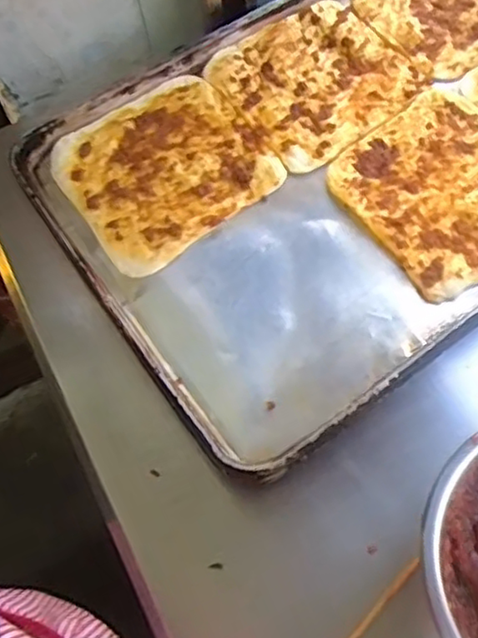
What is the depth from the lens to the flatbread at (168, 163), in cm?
63.2
